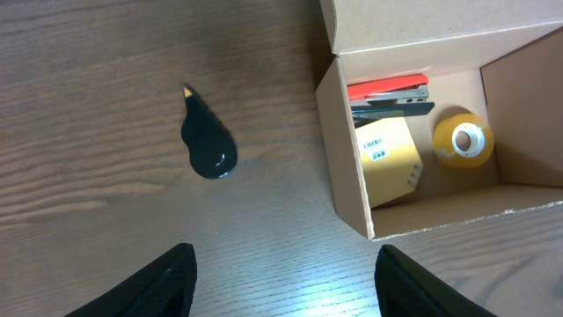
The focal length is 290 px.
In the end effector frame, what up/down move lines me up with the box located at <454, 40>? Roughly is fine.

Up: 59mm.

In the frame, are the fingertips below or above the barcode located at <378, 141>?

Below.

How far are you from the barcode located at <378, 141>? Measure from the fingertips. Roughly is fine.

224mm.

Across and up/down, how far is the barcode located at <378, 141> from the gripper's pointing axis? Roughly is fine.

Right: 97mm, then down: 39mm.

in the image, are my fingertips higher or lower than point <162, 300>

Higher.

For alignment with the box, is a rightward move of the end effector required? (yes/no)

Yes.

